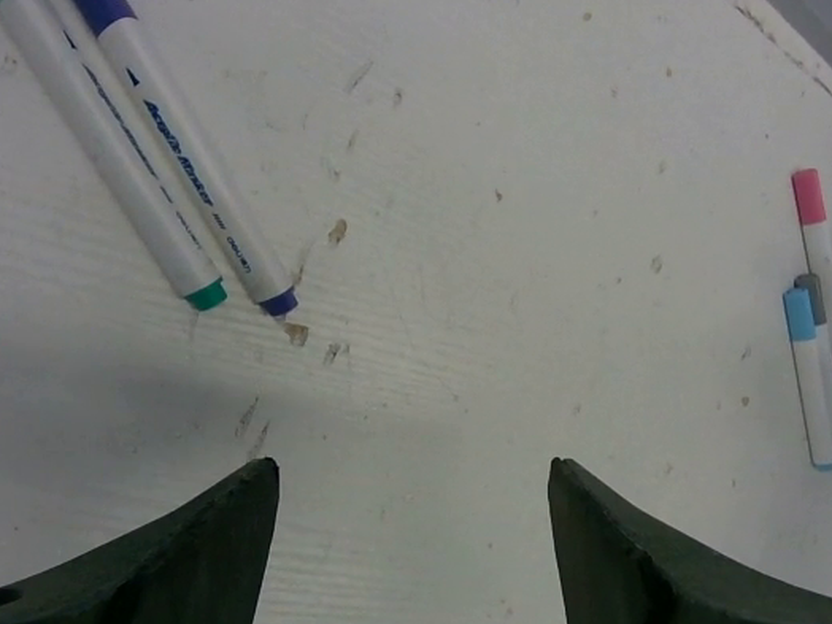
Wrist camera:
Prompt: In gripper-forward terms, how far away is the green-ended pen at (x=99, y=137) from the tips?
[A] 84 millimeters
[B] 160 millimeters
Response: [A]

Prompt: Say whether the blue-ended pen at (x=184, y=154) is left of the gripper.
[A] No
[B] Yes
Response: [B]

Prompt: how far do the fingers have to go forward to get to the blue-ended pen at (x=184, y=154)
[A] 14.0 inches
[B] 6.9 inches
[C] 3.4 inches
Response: [C]

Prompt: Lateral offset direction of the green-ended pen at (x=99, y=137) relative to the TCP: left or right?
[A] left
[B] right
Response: [A]

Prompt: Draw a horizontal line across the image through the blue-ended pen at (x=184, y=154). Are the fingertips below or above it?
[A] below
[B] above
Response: [A]

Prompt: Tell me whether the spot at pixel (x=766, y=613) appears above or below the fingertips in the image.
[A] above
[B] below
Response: [B]

